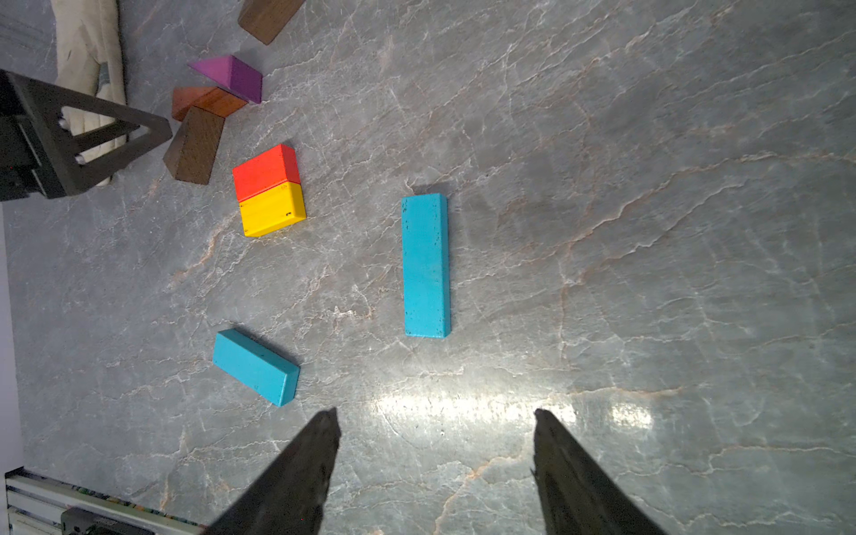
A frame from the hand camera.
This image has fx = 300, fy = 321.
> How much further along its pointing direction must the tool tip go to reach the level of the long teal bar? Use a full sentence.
The approach-axis offset between the TCP and the long teal bar is 0.118 meters.
